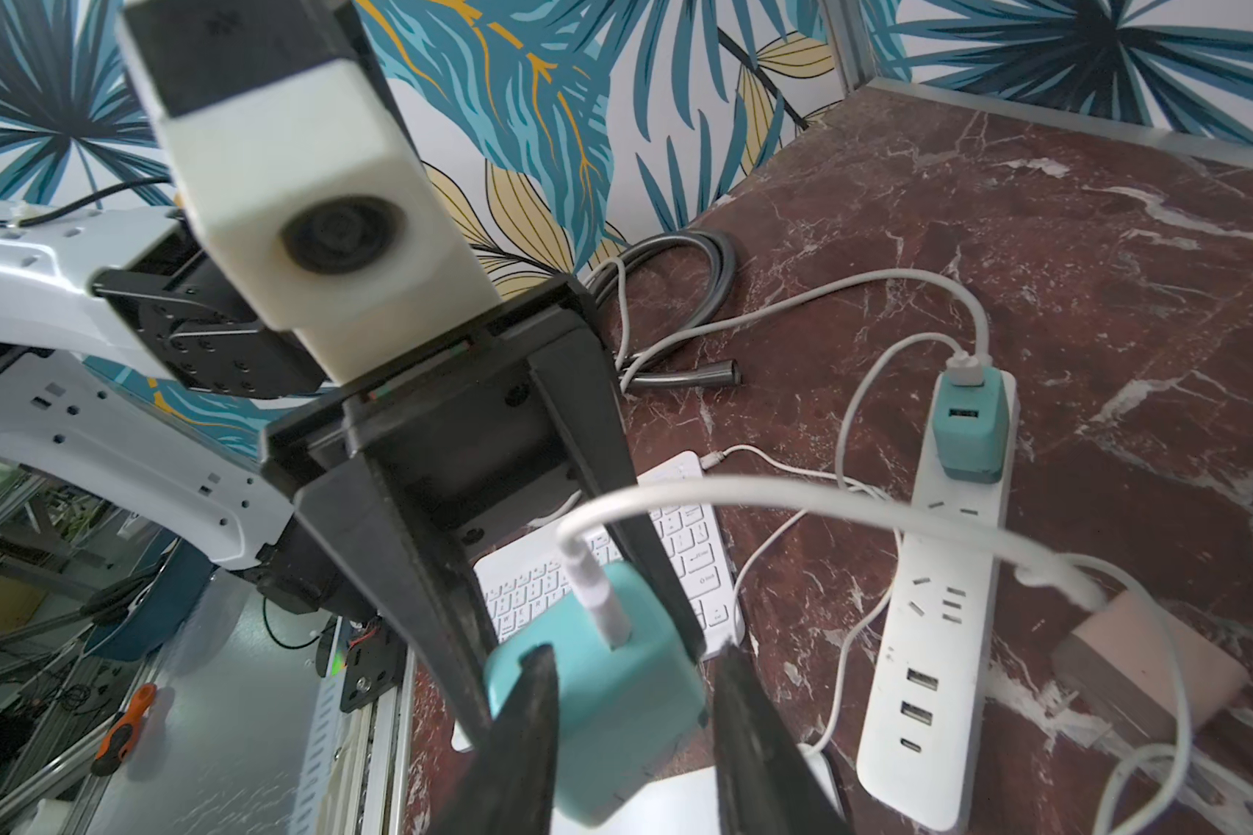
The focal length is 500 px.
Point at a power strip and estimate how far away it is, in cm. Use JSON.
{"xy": [916, 759], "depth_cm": 21.8}
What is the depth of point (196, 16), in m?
0.078
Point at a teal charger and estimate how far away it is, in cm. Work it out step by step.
Location: (631, 692)
Opposite edges: (542, 614), (656, 770)
Size in the image = sqrt((656 - 542)**2 + (770 - 614)**2) = 193 px
True size ~ 4.2 cm
Distance = focal length * true size / size in the image = 500 * 4.2 / 193 = 10.9 cm
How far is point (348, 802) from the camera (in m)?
0.404
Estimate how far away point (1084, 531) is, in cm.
25.1
